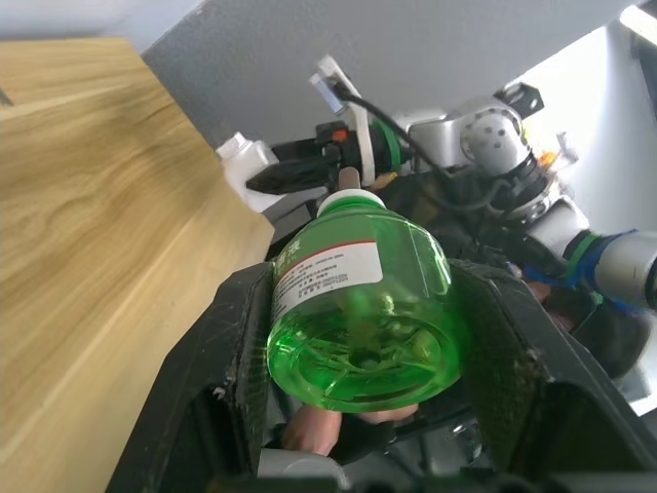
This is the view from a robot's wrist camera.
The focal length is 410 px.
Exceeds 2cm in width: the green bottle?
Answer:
Yes
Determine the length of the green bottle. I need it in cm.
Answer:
About 5.8cm
